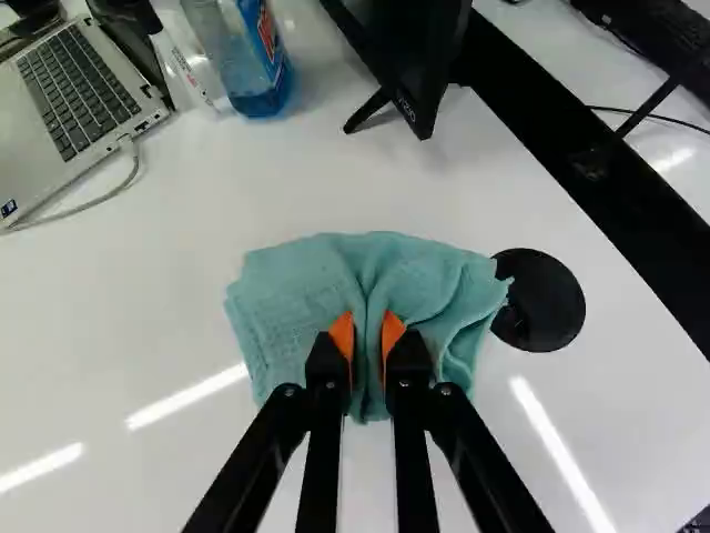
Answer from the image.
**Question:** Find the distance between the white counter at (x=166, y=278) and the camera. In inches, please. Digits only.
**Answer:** 9.5

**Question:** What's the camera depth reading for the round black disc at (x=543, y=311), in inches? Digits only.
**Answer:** 8.5

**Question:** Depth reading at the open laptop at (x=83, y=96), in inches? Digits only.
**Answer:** 12.2

